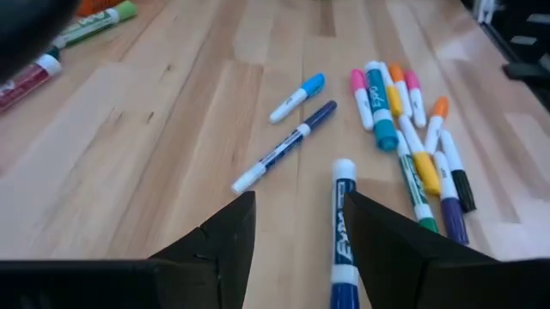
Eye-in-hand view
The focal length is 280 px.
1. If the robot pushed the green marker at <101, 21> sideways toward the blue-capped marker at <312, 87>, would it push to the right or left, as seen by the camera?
Right
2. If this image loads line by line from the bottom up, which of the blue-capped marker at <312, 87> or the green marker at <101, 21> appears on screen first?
The blue-capped marker
